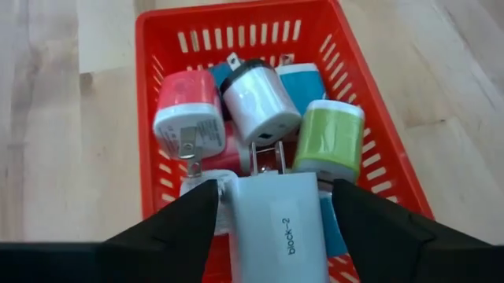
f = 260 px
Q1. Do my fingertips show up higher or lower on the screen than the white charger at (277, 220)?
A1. Higher.

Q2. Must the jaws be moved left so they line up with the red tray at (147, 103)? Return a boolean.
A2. True

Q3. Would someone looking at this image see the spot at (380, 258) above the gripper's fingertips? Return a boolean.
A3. False.

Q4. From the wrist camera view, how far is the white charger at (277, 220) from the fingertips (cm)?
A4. About 2.1 cm.

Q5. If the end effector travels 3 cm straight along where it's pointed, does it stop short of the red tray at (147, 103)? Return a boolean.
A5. False

